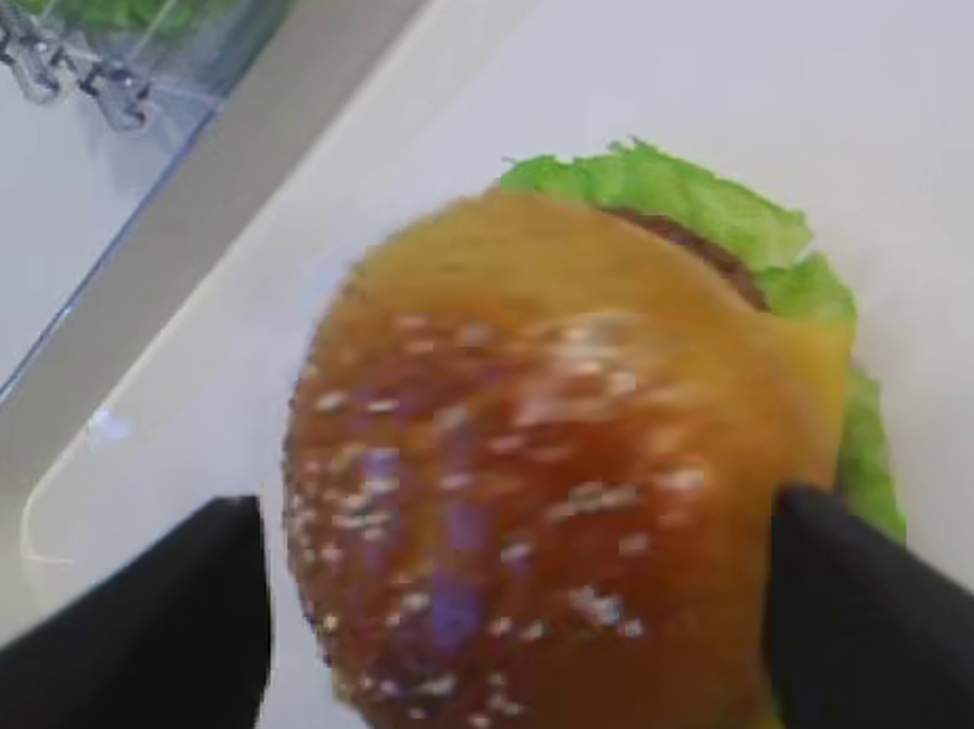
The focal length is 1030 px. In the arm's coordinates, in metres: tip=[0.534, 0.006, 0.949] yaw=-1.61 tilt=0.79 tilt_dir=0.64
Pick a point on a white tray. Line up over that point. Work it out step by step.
White tray: pixel (17, 520)
Going straight down, the gripper lands at: (536, 604)
Error right in the image ≈ -0.243 m
Error up in the image ≈ 0.024 m
Image right, in the arm's axes = (cos(yaw), sin(yaw)) = (cos(-1.61), sin(-1.61)) = (-0.039, -0.999)
Image up, in the arm's axes = (-sin(yaw), cos(yaw)) = (0.999, -0.039)
Move = error right × image right + error up × image up = -0.243 × (-0.039, -0.999) + 0.024 × (0.999, -0.039) = (0.033, 0.242) m
Goal = tip + move = (0.534, 0.006) + (0.033, 0.242) = (0.567, 0.248) m
Length of the move = √(0.033² + 0.242²) = 0.244 m
Lined up to begin with (within 0.02 m)? 0.244 ≥ 0.02, so no
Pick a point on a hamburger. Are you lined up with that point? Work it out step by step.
Hamburger: pixel (522, 417)
Going straight down, the gripper lands at: (536, 604)
Error right in the image ≈ 0.000 m
Error up in the image ≈ 0.023 m
Image right, in the arm's axes = (cos(yaw), sin(yaw)) = (cos(-1.61), sin(-1.61)) = (-0.039, -0.999)
Image up, in the arm's axes = (-sin(yaw), cos(yaw)) = (0.999, -0.039)
Move = error right × image right + error up × image up = 0.000 × (-0.039, -0.999) + 0.023 × (0.999, -0.039) = (0.023, -0.001) m
Goal = tip + move = (0.534, 0.006) + (0.023, -0.001) = (0.557, 0.005) m
Length of the move = √(0.023² + (-0.001)²) = 0.023 m
Lined up (within 0.02 m)? 0.023 ≥ 0.02, so no
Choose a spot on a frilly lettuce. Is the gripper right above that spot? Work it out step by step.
Frilly lettuce: pixel (670, 193)
Going straight down, the gripper lands at: (536, 604)
Error right in the image ≈ -0.001 m
Error up in the image ≈ 0.070 m
Image right, in the arm's axes = (cos(yaw), sin(yaw)) = (cos(-1.61), sin(-1.61)) = (-0.039, -0.999)
Image up, in the arm's axes = (-sin(yaw), cos(yaw)) = (0.999, -0.039)
Move = error right × image right + error up × image up = -0.001 × (-0.039, -0.999) + 0.070 × (0.999, -0.039) = (0.070, -0.002) m
Goal = tip + move = (0.534, 0.006) + (0.070, -0.002) = (0.604, 0.004) m
Length of the move = √(0.070² + (-0.002)²) = 0.070 m
Lined up (within 0.02 m)? 0.070 ≥ 0.02, so no
